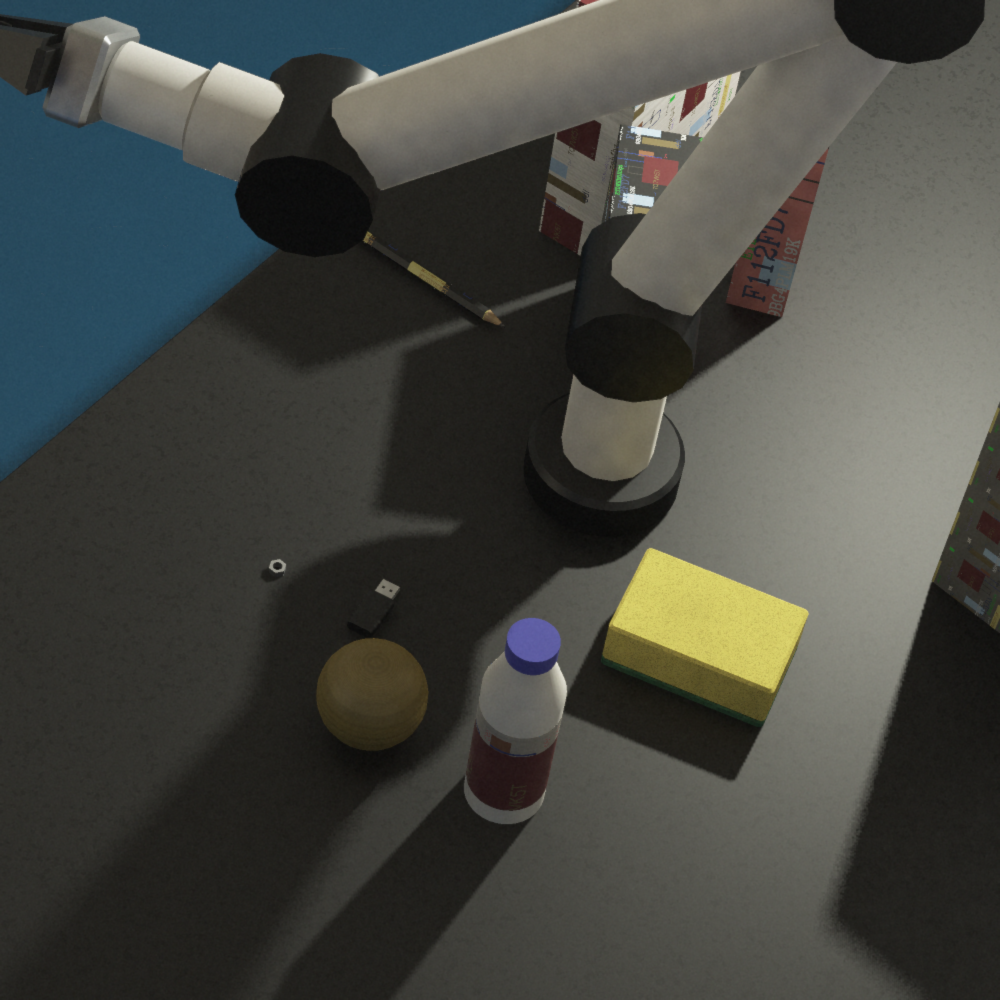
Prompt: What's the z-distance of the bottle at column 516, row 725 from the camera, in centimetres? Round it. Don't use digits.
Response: one hundred fifty-five centimetres

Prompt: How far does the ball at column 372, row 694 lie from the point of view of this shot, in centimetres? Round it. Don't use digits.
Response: one hundred sixty centimetres

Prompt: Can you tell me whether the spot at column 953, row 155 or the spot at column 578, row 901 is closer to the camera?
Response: the spot at column 578, row 901

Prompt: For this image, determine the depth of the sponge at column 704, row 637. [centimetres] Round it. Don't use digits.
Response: one hundred sixty-eight centimetres

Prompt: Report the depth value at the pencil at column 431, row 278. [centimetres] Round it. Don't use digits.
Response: one hundred eighty-nine centimetres

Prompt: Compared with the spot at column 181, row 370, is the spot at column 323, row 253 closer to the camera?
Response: yes

